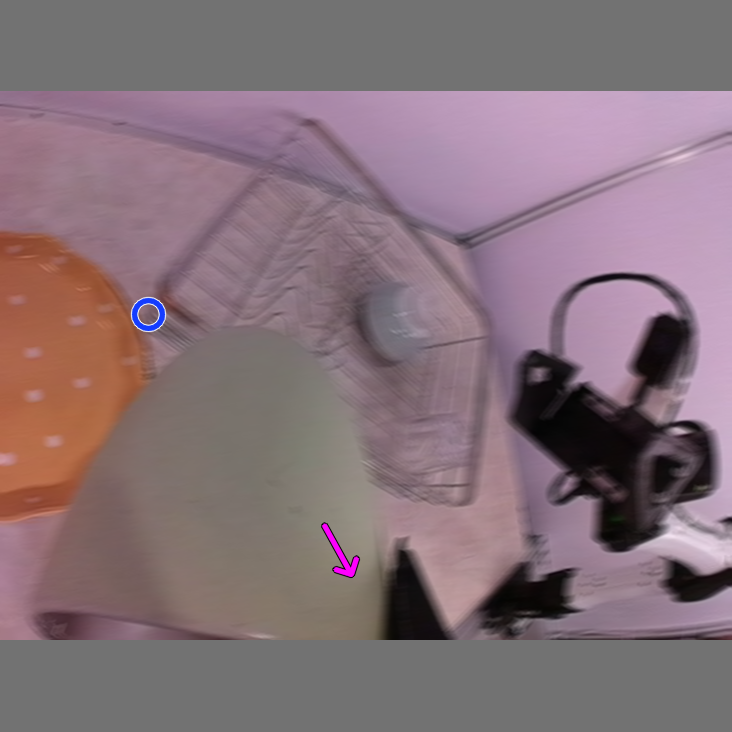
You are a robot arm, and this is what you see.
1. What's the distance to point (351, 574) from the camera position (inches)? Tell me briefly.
The camera is 2.8in from point (351, 574).
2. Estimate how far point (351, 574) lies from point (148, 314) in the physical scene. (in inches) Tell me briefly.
13.5in
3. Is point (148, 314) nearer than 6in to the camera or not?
No
